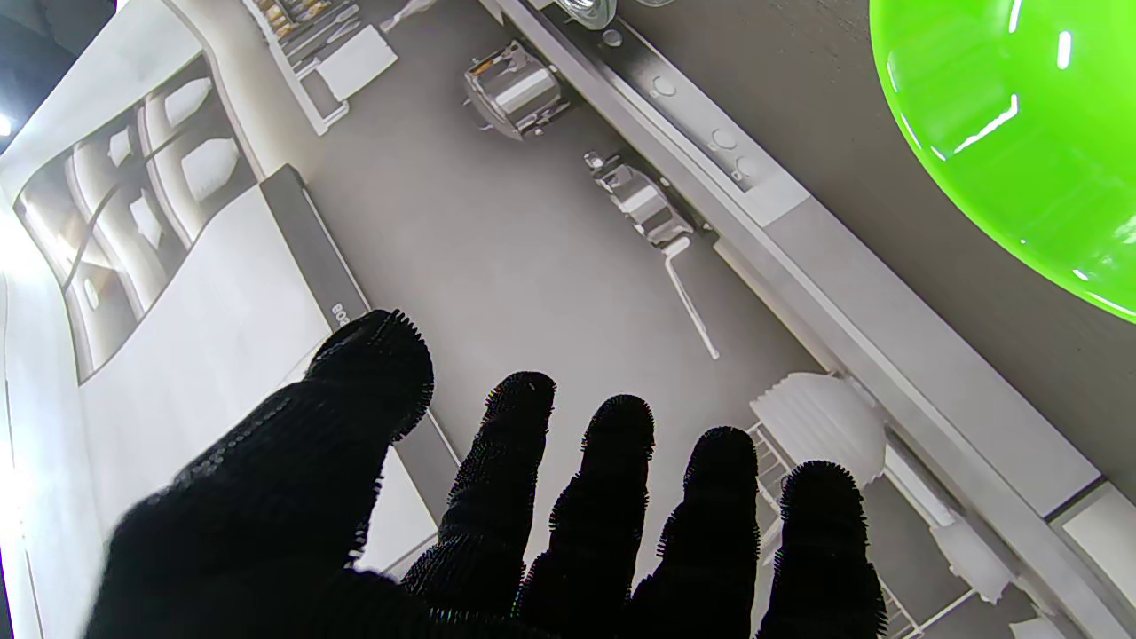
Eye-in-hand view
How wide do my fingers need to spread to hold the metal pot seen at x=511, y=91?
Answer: roughly 0.110 meters
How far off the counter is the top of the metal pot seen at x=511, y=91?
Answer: It reaches 0.189 meters.
